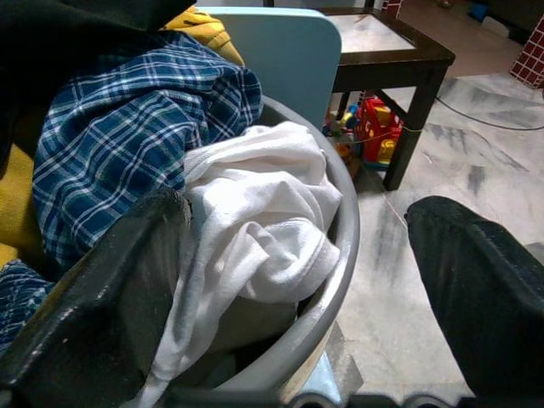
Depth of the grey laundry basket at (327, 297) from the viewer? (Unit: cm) 16.7
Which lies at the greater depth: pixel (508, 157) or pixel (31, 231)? pixel (508, 157)
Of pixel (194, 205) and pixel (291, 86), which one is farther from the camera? pixel (291, 86)
